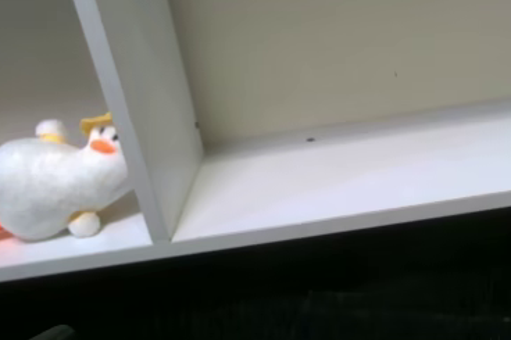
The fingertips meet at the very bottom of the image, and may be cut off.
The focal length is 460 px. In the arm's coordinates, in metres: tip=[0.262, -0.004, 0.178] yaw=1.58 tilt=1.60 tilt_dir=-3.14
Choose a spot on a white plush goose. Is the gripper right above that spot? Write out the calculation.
White plush goose: pixel (53, 186)
Where the gripper would land: below the picture
Gap right in the picture ≈ -0.195 m
Gap up in the picture ≈ 0.225 m
Picture right, in the arm's axes = (cos(yaw), sin(yaw)) = (cos(1.58), sin(1.58)) = (-0.009, 1.000)
Picture up, in the arm's axes = (-sin(yaw), cos(yaw)) = (-1.000, -0.009)
Move = gap right × picture right + gap up × picture up = -0.195 × (-0.009, 1.000) + 0.225 × (-1.000, -0.009) = (-0.223, -0.197) m
Target = tip + move = (0.262, -0.004) + (-0.223, -0.197) = (0.039, -0.201) m
Length of the move = √((-0.223)² + (-0.197)²) = 0.298 m
Lined up (within 0.02 m)? 0.298 ≥ 0.02, so no
